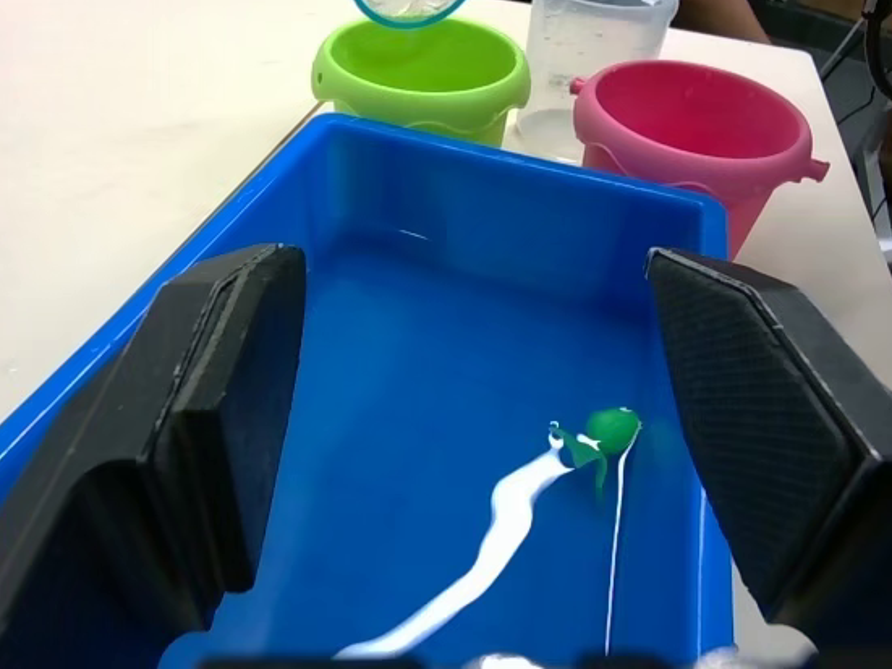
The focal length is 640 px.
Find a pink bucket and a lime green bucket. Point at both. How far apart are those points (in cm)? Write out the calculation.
Pink bucket: at (685, 122), depth ≈ 34.5 cm
Lime green bucket: at (452, 76), depth ≈ 36.2 cm
Offset in the image plane ≈ 13.1 cm
Depth offset = 36.2 - 34.5 = 1.7 cm
Straight-line distance = √(offset in the image plane² + depth offset²) = √(13.1² + 1.7²) = 13.2 cm
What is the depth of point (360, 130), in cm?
28.5
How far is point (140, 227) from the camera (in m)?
0.348
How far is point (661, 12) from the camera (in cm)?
36.4
